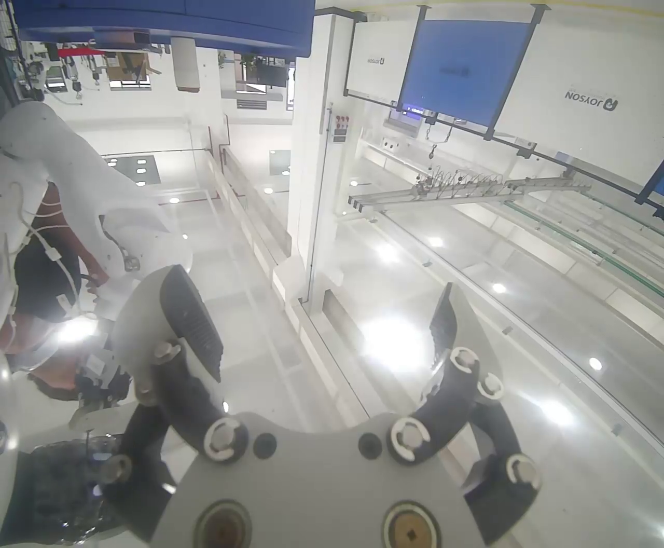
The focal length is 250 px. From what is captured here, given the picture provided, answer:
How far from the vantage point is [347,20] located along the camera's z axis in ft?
11.163

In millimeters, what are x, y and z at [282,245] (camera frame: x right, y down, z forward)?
(-1041, -749, 6539)

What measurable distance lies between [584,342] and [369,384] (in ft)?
11.891

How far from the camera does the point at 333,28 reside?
3397mm

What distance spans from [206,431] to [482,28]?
146.03 inches

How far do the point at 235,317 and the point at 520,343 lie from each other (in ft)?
17.734

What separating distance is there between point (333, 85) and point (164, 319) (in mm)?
4845

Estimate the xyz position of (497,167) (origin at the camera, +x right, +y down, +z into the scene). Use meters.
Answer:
(3.283, -1.989, 4.523)

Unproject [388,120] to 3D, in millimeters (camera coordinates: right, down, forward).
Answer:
(1366, -3189, 5086)

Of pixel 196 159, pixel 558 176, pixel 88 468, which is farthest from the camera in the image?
pixel 196 159

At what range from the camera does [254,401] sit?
457.1 centimetres

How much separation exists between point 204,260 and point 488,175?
6.594 metres

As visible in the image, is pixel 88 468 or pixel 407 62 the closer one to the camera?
pixel 88 468

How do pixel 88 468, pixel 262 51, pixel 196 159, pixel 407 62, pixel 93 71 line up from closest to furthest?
1. pixel 88 468
2. pixel 262 51
3. pixel 407 62
4. pixel 93 71
5. pixel 196 159

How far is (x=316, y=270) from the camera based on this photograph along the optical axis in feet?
18.855

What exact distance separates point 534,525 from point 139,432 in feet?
17.952

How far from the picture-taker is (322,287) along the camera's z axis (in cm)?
606.5

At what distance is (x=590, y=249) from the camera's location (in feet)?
12.661

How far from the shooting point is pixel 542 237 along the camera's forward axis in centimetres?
441.1

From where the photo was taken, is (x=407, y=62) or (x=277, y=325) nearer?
(x=407, y=62)

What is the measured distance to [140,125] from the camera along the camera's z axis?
5.760 meters

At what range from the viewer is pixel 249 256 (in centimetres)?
656.0

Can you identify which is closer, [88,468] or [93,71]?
[88,468]
